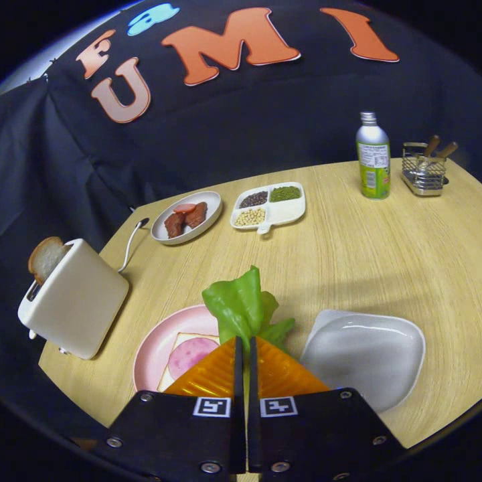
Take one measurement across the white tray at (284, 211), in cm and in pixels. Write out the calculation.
Real span ≈ 16.5 cm
Edge pixels: (229, 218), (304, 199)
Apparent span = √((304 - 229)² + (218 - 199)²) = 77 px
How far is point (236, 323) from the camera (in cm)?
14.6
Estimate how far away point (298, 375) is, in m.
0.09
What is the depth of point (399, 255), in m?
0.27
